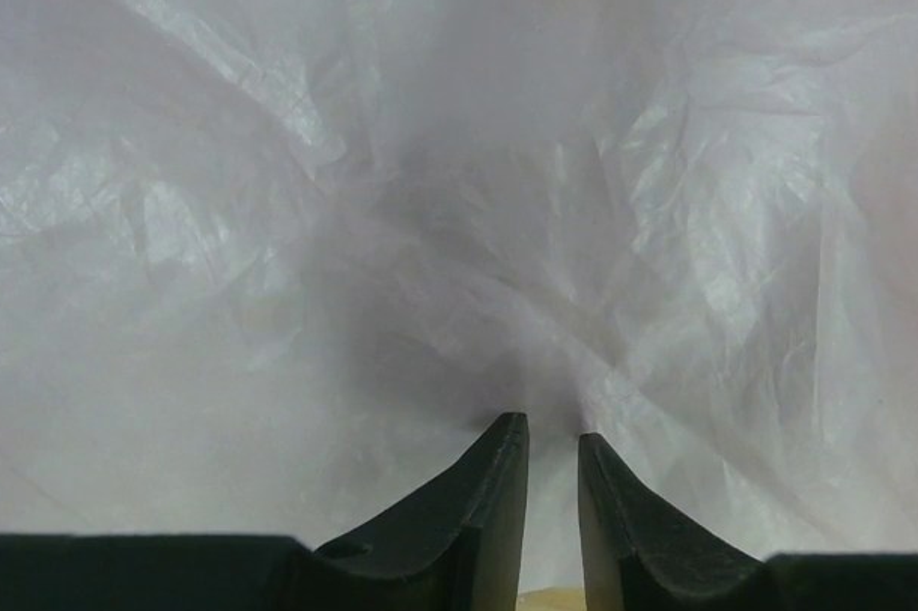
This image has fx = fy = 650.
Query: left or right of the gripper, the paper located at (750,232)?
Result: right
Query: Along the line the hand is pointing, how far ahead of the fingertips does the paper lie (cm)? Number only.
Result: 3.5
